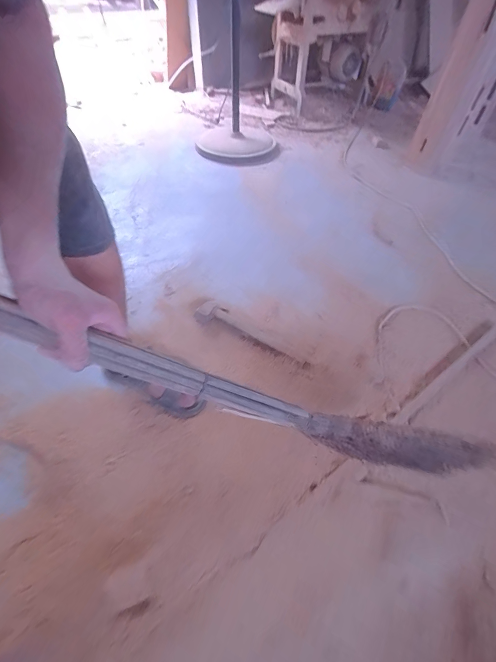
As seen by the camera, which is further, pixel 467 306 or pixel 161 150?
pixel 161 150

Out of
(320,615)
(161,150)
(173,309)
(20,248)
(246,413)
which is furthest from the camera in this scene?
(161,150)

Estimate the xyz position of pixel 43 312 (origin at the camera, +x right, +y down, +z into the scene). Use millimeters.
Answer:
(-200, -18, 290)

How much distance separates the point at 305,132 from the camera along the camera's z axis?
1.843m

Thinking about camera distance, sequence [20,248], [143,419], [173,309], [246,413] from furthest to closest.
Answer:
[173,309] → [143,419] → [246,413] → [20,248]

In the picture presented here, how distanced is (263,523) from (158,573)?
0.181 m

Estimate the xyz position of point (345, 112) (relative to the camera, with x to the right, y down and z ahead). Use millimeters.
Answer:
(696, -1558, 2118)

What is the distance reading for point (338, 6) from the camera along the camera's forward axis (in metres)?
1.629

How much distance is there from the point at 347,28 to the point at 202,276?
77.55 inches

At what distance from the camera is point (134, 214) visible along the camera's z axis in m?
1.180

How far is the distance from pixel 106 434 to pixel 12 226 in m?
0.472

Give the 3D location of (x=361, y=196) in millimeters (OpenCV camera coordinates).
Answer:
(502, -593, 1314)

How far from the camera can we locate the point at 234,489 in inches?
21.92

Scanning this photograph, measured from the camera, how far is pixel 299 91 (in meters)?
2.006

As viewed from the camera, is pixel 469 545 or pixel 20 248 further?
pixel 469 545

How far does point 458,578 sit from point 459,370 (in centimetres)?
44.6

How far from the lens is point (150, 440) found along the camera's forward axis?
0.618 m

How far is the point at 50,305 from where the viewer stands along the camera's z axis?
290mm

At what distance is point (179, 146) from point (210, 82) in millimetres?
1004

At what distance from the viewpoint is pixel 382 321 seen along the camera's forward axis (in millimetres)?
845

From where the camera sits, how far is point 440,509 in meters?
0.548

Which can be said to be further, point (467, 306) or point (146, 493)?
point (467, 306)

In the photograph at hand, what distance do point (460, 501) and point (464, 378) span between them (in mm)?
309
